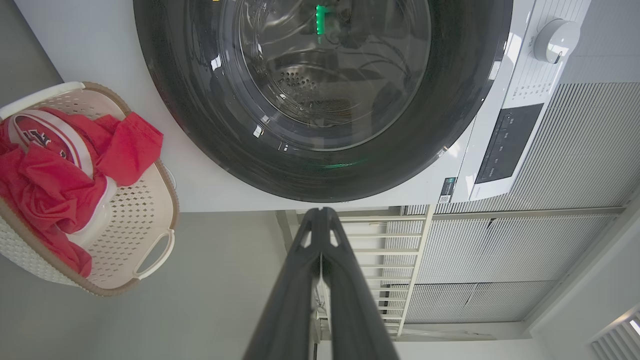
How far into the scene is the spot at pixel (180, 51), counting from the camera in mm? 333
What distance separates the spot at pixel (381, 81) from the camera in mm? 400
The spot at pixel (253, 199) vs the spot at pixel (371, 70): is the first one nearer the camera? no
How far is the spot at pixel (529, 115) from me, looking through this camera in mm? 419
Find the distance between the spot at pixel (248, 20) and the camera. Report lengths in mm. 367
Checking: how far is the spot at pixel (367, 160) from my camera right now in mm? 444
